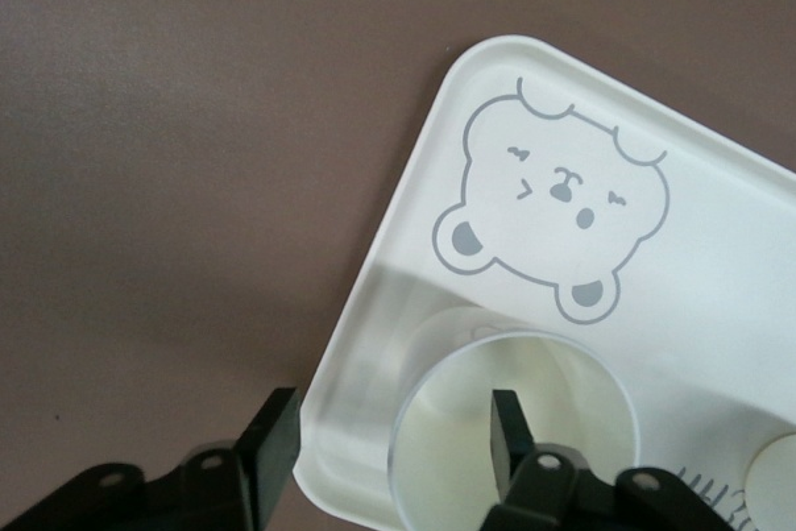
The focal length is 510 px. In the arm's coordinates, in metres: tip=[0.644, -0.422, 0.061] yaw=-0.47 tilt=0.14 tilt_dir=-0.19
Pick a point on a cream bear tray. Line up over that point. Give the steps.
Cream bear tray: pixel (560, 204)
Spot straight below the gripper: (393, 430)
Offset right in the image ~ 0.081 m
Offset up in the image ~ 0.073 m
Image right, in the arm's axes = (cos(yaw), sin(yaw)) = (cos(-0.47), sin(-0.47)) = (0.892, -0.453)
Image up, in the arm's axes = (-sin(yaw), cos(yaw)) = (0.453, 0.892)
Move = offset right * image right + offset up * image up = 0.081 * (0.892, -0.453) + 0.073 * (0.453, 0.892) = (0.105, 0.028) m
Goal = tip + move = (0.644, -0.422) + (0.105, 0.028) = (0.749, -0.394) m
Length of the move = sqrt(0.105**2 + 0.028**2) = 0.109 m
Lined up before moving (within 0.02 m)? 0.109 >= 0.02, so no
